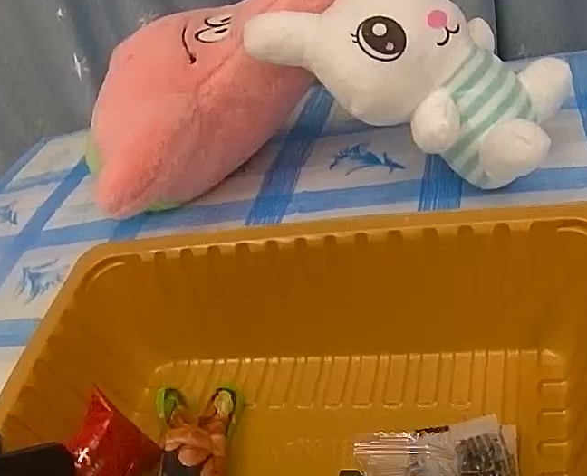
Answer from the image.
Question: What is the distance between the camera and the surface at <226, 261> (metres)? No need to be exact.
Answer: 0.32 metres

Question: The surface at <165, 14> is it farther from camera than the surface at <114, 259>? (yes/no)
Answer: yes

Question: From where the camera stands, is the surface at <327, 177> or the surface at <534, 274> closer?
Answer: the surface at <534, 274>

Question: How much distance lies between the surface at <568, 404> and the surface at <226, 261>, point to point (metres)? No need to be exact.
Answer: 0.17 metres

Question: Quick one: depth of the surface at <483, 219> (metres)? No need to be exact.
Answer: 0.28 metres

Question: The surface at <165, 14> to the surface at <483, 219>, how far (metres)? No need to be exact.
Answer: 0.53 metres

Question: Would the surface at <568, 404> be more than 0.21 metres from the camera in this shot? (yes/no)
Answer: yes

